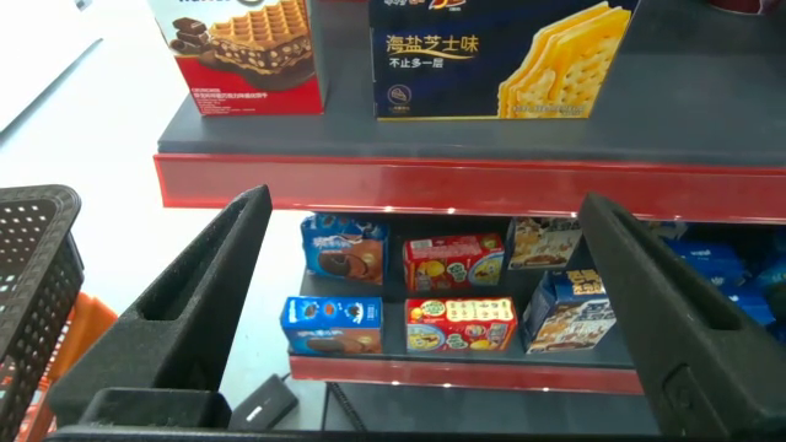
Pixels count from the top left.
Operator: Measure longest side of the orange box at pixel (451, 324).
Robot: 14.6 centimetres
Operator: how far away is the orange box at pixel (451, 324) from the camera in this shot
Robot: 55.1 centimetres
